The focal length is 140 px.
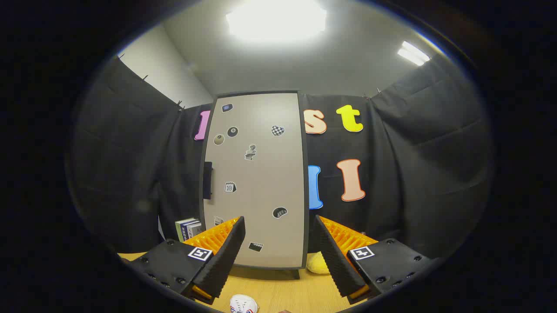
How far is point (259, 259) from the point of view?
1.272 ft

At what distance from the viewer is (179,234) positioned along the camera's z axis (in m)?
0.499

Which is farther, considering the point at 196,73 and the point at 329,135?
the point at 196,73

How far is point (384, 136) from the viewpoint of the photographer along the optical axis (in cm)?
79.5

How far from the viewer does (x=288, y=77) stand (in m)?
2.215

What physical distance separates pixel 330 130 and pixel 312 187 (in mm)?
534

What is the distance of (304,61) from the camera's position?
72.38 inches

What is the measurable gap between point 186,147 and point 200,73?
81.84 inches

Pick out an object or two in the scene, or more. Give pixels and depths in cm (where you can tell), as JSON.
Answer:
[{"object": "worktop", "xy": [283, 291]}, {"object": "big ceiling light", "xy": [276, 19]}, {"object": "cabinet door", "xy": [256, 183], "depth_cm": 45.8}]

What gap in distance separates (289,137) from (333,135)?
0.703 meters

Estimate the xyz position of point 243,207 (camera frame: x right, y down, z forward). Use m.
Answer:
(-0.130, 0.174, 0.441)

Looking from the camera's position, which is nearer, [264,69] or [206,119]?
[206,119]

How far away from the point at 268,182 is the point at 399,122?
0.934 m

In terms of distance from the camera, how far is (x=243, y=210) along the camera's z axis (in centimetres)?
43.9

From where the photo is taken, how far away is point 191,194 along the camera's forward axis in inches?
40.03

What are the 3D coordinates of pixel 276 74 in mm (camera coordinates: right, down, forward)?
(-104, -1838, 2156)

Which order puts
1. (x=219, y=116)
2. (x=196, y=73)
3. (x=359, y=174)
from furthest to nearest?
1. (x=196, y=73)
2. (x=359, y=174)
3. (x=219, y=116)

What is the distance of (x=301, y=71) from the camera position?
2058 mm
